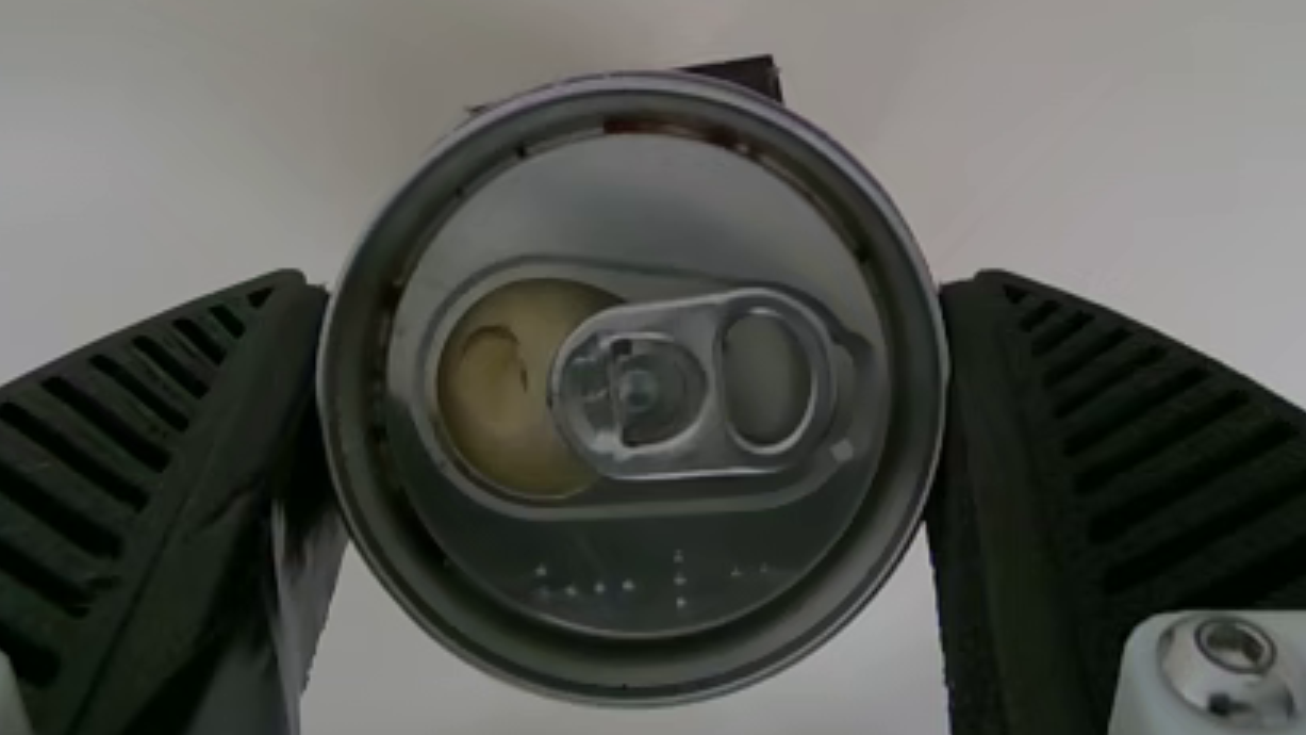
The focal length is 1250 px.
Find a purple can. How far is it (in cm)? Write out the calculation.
Pixel: (630, 554)
Opposite edges: (571, 79), (702, 698)
Size in the image = √((702 - 571)² + (698 - 79)²) = 633 px
Real size ≈ 5.6 cm
Distance from the camera = focal length × real size / size in the image = 1250 × 5.6 / 633 = 11.1 cm
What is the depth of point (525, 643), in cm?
10.9
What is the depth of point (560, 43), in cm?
28.5
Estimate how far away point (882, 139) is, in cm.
28.7
